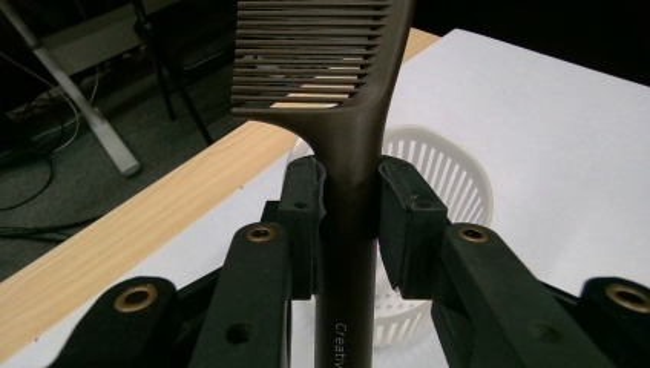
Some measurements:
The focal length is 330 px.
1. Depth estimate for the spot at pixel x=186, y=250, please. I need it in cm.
~29.5 centimeters.
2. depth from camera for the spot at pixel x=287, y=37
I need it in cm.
~10.0 centimeters.
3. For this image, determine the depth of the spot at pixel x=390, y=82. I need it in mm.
~99 millimeters.
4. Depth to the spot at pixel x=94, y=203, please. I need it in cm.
~120.1 centimeters.
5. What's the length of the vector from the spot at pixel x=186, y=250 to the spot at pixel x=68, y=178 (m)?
~1.323 meters.
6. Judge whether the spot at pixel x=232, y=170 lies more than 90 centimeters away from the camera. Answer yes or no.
No.
